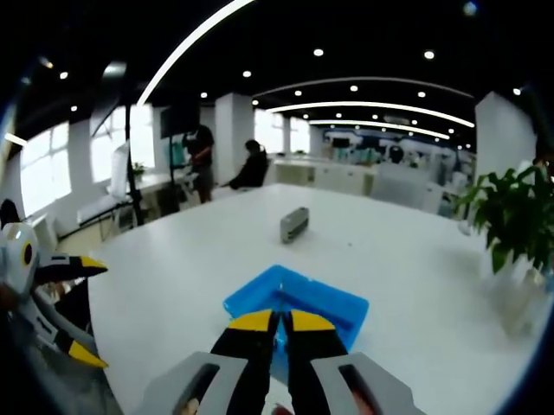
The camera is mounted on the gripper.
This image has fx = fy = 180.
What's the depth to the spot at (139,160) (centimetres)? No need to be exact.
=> 303 centimetres
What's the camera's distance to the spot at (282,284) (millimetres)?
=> 305 millimetres
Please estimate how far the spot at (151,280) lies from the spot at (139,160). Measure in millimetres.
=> 4160 millimetres
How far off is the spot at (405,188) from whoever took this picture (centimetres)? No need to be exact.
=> 122 centimetres
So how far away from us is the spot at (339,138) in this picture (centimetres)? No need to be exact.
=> 445 centimetres
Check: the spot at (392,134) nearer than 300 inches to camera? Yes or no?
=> Yes
